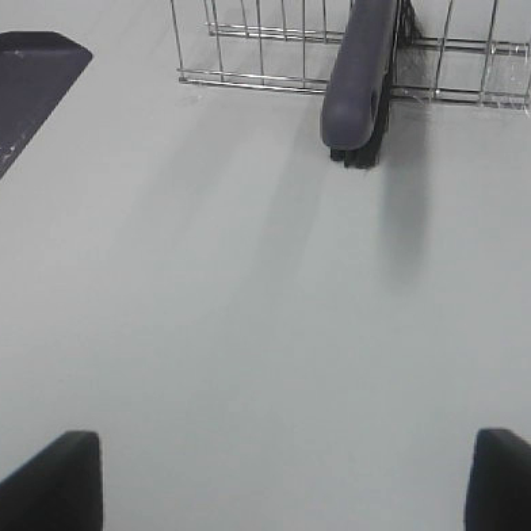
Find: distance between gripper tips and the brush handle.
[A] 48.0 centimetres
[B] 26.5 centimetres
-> B
